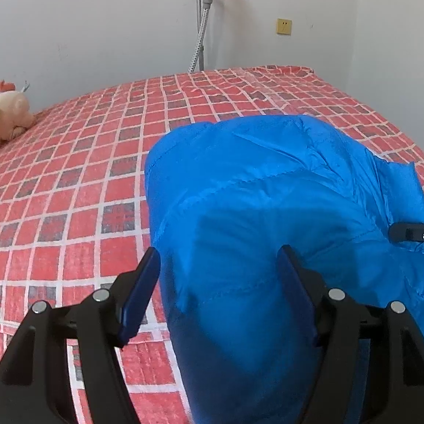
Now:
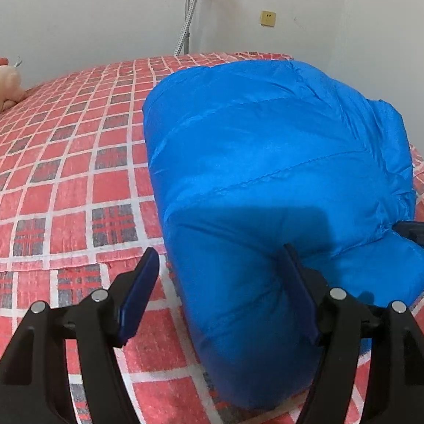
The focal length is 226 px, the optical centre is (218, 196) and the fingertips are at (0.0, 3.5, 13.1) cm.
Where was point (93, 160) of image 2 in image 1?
[100, 220]
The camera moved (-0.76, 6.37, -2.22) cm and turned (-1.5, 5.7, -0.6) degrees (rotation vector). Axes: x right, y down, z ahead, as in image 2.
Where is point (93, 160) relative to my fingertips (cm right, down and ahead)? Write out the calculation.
Match in image 1: (100, 220)
Lens distortion: too large to triangulate
Depth by eye ≈ 24.2 cm
Right of the camera ≈ -15.1 cm
Down from the camera ≈ -4.3 cm
Offset = (right, down, depth) - fingertips = (-15.1, -4.3, 24.2) - (0.0, 3.5, 13.1) = (-15.1, -7.8, 11.1) cm
Is that point where the fingertips would close? no
